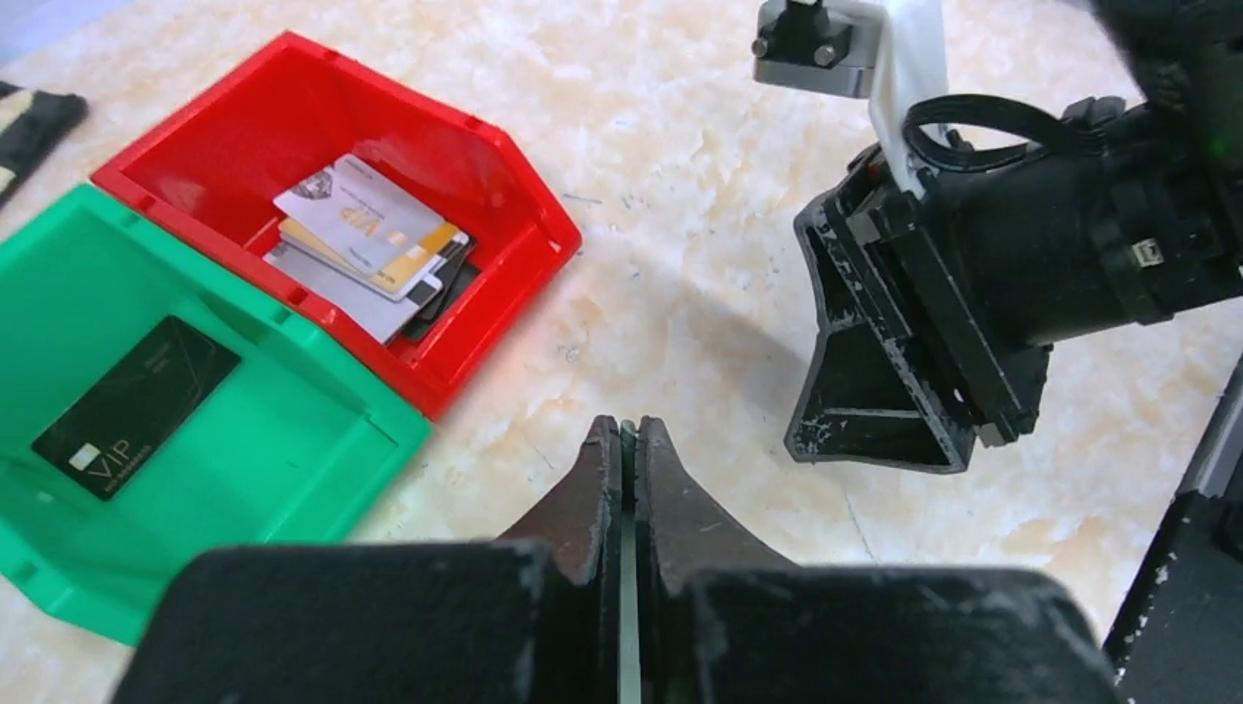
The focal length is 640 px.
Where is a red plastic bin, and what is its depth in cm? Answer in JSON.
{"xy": [304, 106], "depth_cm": 33.4}
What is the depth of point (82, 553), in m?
0.230
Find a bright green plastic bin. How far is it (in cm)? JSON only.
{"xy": [299, 439], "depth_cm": 30.1}
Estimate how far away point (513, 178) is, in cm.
30.0
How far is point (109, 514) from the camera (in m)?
0.283
